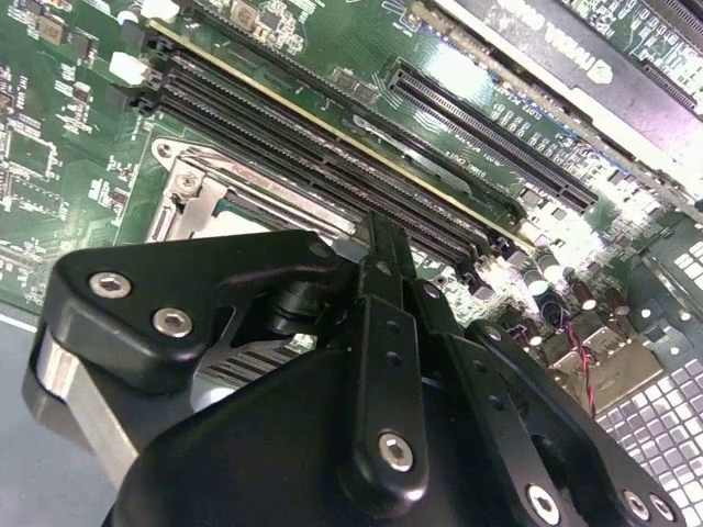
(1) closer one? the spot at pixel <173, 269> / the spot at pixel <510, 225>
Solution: The spot at pixel <173, 269>.
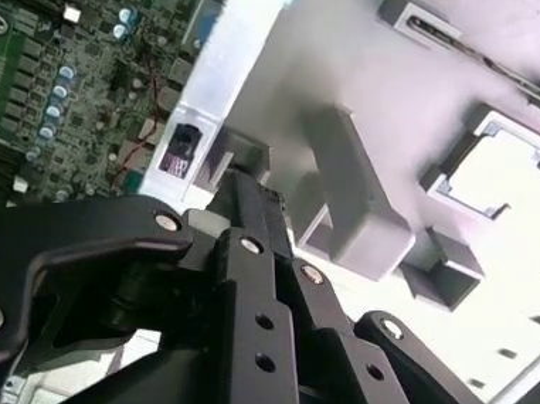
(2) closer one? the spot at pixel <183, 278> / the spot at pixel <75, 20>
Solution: The spot at pixel <183, 278>.
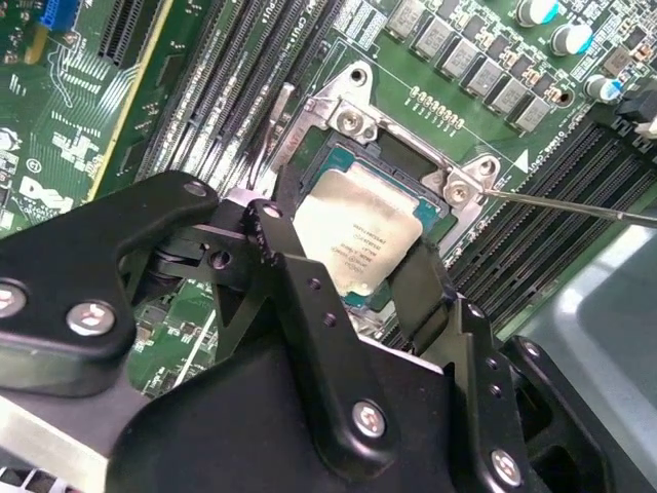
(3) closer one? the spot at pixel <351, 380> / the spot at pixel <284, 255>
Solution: The spot at pixel <351, 380>.
